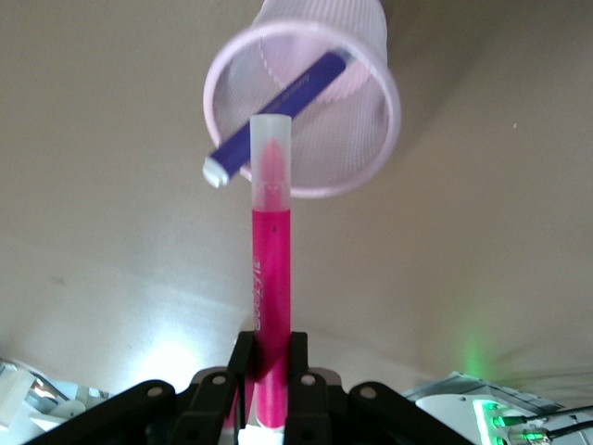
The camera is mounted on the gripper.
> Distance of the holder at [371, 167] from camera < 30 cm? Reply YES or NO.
YES.
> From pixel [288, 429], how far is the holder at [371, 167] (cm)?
11.8 cm.
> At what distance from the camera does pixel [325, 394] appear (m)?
0.111 m.
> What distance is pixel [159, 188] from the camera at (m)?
0.360 m.
